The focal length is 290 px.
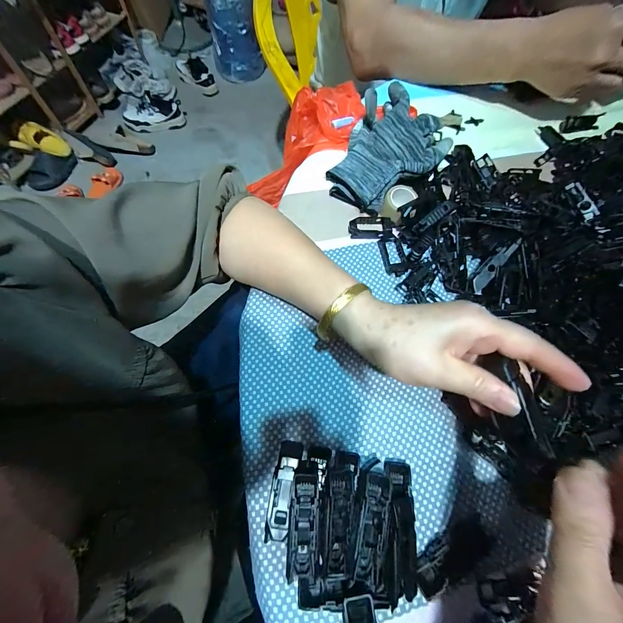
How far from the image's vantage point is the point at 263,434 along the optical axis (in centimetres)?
24.8

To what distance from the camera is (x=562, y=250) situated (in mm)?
274

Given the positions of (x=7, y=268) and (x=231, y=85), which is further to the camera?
(x=231, y=85)

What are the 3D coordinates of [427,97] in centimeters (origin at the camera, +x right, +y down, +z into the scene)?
(17.9, -32.7, 44.9)

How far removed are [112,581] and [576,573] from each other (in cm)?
26.6

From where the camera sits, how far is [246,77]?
1.826 meters

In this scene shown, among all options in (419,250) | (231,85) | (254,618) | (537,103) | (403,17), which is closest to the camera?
(419,250)

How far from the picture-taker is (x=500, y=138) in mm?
406

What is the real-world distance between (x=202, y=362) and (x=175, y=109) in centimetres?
173.7

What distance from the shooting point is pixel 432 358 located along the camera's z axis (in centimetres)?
17.4

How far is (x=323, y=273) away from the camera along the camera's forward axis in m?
0.236

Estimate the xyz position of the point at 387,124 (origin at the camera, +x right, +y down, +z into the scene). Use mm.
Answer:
(90, -218, 344)

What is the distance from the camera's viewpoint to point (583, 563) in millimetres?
120

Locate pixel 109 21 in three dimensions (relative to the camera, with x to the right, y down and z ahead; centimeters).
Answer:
(-106.3, -153.1, 158.9)

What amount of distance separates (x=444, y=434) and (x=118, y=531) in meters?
0.259

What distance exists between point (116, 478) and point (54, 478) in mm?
36

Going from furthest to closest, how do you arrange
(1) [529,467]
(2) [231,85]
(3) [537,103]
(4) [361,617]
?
(2) [231,85], (3) [537,103], (1) [529,467], (4) [361,617]

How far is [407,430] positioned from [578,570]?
0.135m

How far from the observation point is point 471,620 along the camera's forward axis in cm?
20.4

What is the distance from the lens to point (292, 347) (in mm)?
278

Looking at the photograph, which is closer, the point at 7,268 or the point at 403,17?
the point at 7,268

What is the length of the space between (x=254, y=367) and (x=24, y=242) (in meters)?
0.174

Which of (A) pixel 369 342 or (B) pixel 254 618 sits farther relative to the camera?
(B) pixel 254 618
